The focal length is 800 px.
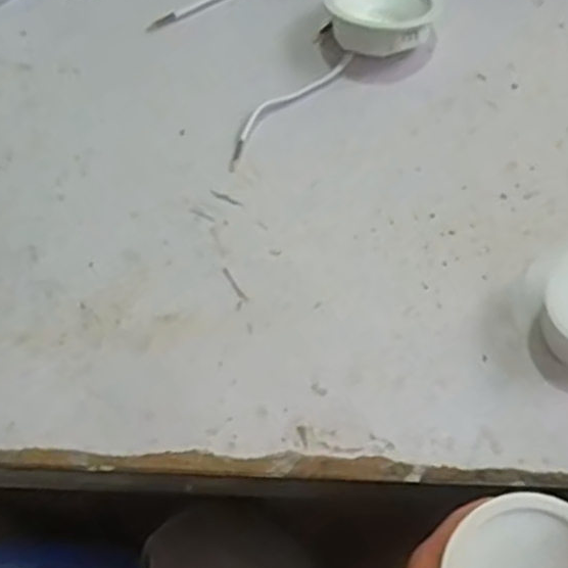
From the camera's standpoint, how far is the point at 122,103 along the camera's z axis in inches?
20.82

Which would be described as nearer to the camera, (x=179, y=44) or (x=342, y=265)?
(x=342, y=265)

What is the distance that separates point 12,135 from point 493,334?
32.2 centimetres

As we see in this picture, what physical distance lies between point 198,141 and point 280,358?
0.156 m

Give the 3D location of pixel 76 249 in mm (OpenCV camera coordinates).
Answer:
(-119, -19, 482)

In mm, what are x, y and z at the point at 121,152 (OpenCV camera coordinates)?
(-98, -79, 513)

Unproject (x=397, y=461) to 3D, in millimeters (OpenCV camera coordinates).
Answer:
(58, 90, 396)

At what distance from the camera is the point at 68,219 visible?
19.40 inches

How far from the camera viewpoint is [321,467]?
1.317 ft

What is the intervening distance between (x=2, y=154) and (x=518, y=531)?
38.1cm

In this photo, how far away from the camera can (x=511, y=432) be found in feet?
1.302

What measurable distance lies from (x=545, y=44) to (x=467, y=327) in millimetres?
208

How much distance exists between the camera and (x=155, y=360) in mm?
440

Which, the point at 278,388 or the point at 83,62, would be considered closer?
the point at 278,388

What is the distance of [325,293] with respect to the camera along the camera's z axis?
447mm

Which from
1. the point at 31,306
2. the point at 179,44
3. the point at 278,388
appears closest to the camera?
the point at 278,388

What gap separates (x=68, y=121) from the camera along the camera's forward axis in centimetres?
52.8

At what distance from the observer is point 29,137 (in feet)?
1.722

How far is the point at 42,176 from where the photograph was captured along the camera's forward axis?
510 mm

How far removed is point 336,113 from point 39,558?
0.515 metres

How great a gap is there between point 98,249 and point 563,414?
27.7 cm

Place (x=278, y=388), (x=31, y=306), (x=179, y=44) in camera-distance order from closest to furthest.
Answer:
(x=278, y=388) → (x=31, y=306) → (x=179, y=44)

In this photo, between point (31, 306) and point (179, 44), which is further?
point (179, 44)
